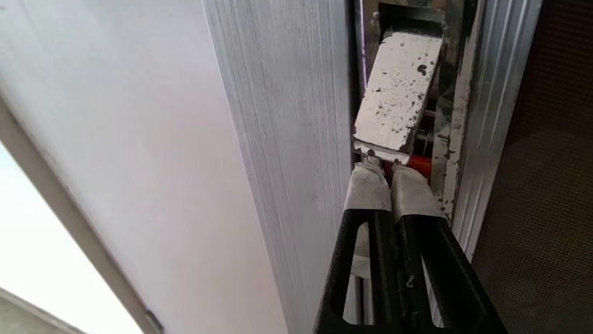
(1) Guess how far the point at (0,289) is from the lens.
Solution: ~183.5 centimeters
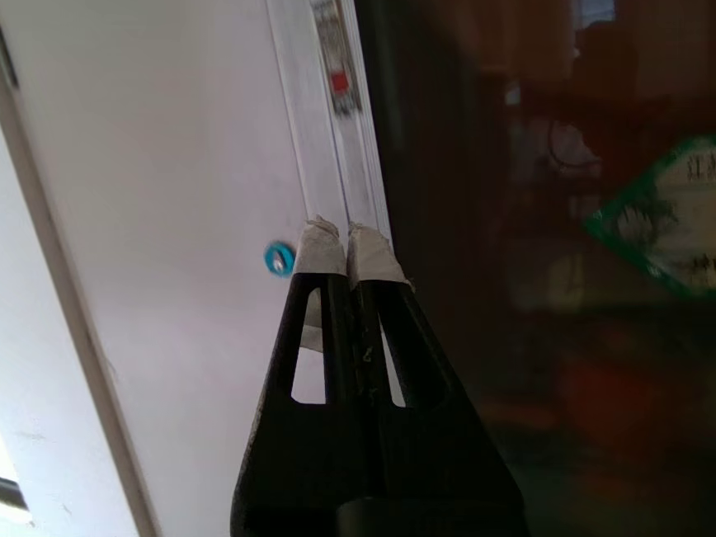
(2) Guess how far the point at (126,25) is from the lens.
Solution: ~79.0 centimeters
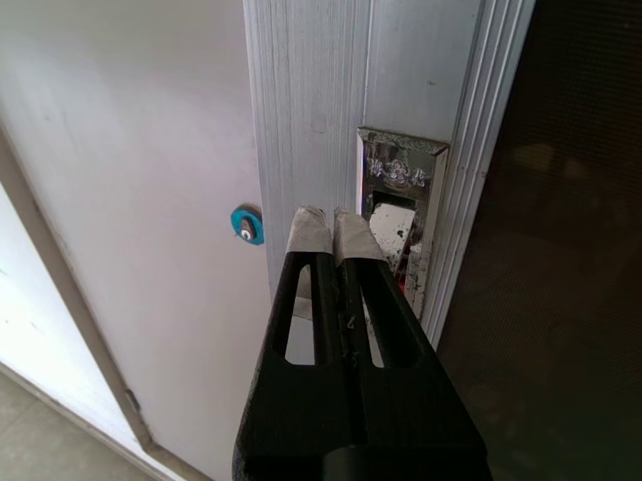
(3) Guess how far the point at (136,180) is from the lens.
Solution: ~63.0 centimeters
